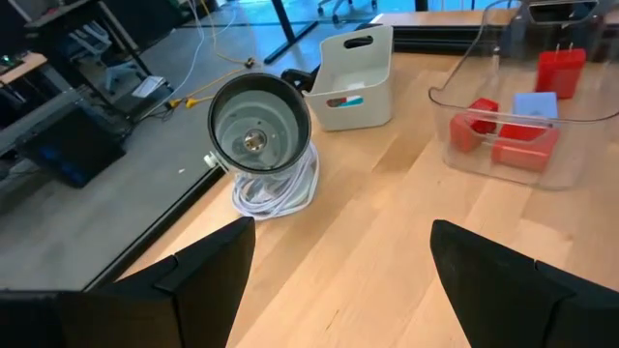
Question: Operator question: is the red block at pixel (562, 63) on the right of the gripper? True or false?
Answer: True

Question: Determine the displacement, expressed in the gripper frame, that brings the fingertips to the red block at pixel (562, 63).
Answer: Right 12.1 in / up 2.3 in / forward 12.7 in

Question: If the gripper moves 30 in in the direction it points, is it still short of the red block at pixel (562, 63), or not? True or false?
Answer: False

